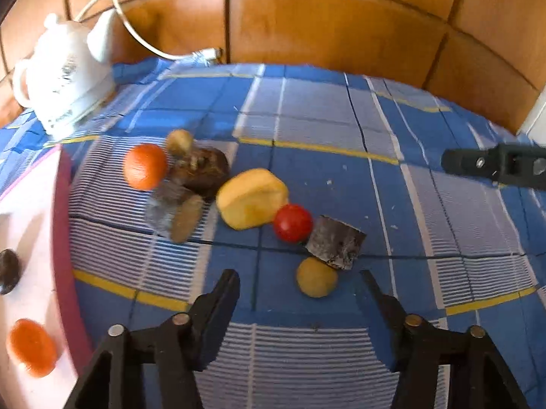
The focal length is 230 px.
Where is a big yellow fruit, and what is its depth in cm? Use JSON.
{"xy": [253, 199], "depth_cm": 15.1}
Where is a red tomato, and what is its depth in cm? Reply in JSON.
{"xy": [293, 223], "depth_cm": 14.7}
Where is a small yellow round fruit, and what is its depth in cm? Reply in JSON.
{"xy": [317, 276], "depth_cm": 12.8}
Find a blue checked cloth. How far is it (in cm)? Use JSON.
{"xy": [321, 126], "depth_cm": 23.9}
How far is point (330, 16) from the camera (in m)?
0.276
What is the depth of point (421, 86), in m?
0.372
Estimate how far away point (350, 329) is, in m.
0.128
